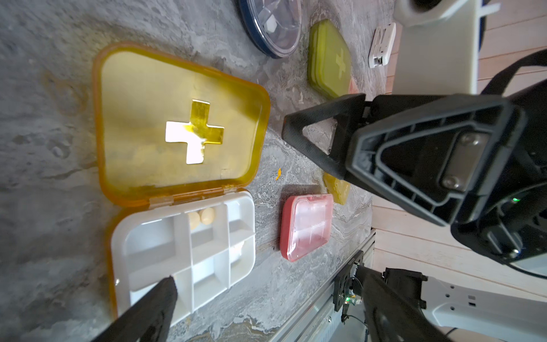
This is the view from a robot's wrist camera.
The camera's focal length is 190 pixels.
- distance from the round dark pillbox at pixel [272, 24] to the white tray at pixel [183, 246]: 168 millimeters.
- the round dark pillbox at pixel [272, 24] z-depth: 154 millimeters.
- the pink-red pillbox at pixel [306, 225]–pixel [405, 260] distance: 666 millimeters.
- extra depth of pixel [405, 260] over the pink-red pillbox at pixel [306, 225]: 450 millimeters.
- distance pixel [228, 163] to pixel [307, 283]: 226 millimeters.
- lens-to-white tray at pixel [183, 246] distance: 117 millimeters.
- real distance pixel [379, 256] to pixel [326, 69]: 717 millimeters.
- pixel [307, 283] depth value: 285 millimeters.
